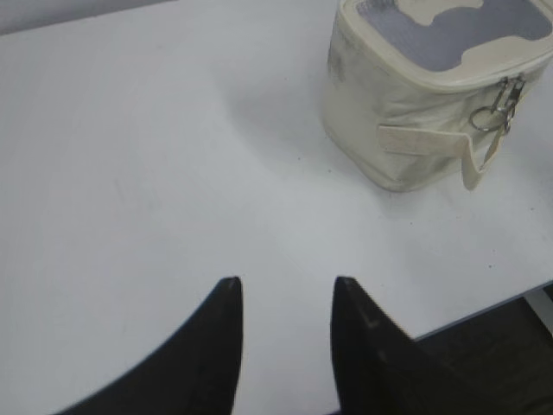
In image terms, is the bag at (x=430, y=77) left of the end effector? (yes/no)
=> No
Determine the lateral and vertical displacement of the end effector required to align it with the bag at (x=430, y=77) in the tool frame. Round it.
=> Shift 11 cm right and 4 cm up.
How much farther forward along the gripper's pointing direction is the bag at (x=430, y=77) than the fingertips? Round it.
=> 23 cm in the pointing direction.
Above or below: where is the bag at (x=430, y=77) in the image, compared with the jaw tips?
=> The bag at (x=430, y=77) appears above the jaw tips in the image.
